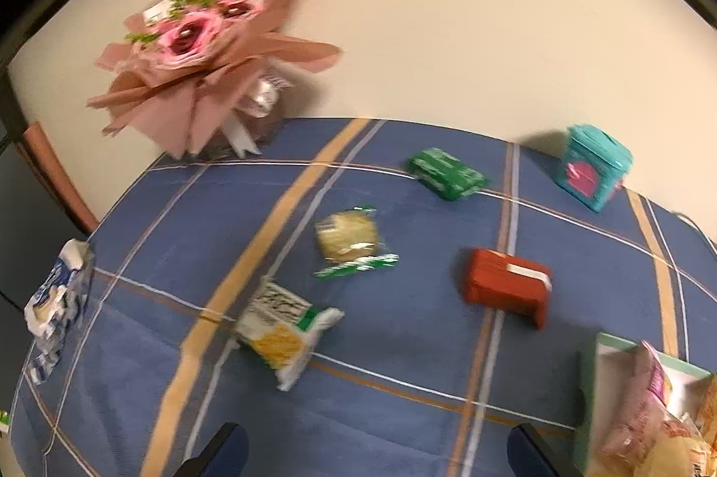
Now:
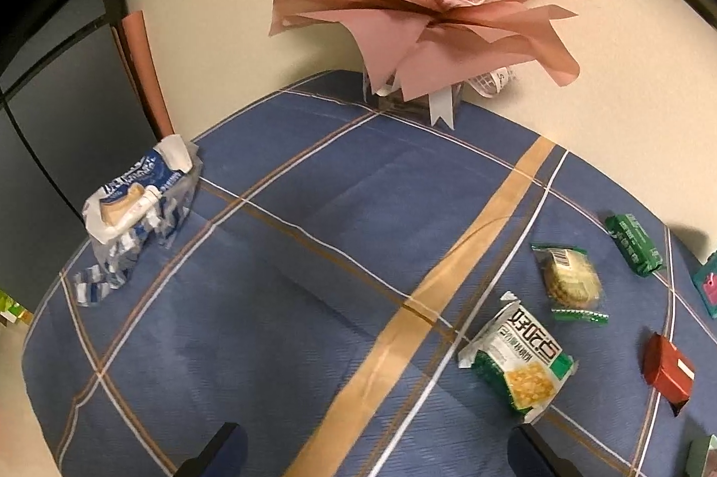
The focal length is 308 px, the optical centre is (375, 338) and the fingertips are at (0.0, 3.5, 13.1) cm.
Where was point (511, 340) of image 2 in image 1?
[259, 313]
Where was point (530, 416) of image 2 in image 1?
[286, 372]
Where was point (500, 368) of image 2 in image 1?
[250, 339]
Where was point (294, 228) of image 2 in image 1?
[141, 287]
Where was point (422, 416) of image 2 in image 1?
[216, 394]
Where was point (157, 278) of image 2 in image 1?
[75, 350]
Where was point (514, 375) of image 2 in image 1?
[261, 341]
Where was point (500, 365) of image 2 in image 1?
[249, 336]
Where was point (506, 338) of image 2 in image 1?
[255, 313]
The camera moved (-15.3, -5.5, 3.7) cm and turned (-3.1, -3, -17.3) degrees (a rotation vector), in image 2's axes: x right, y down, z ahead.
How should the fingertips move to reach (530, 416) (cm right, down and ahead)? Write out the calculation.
Match in image 1: (286, 372)
Lens distortion: too large to triangulate
Depth by eye ≈ 17.2 cm
Right of the camera ≈ 9.8 cm
Down from the camera ≈ 4.9 cm
Offset = (right, down, depth) − fingertips = (9.8, 4.9, 17.2) − (0.0, 3.5, 13.1) = (9.8, 1.4, 4.1) cm
Would the fingertips close on that exact spot? no
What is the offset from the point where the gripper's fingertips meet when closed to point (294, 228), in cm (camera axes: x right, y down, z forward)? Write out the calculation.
Match in image 1: (141, 287)
Lens distortion: too large to triangulate
Depth by eye ≈ 24.9 cm
Right of the camera ≈ -7.1 cm
Down from the camera ≈ -9.5 cm
Offset = (right, down, depth) − fingertips = (-7.1, -9.5, 24.9) − (0.0, 3.5, 13.1) = (-7.1, -13.0, 11.8) cm
Would the fingertips close on that exact spot? no
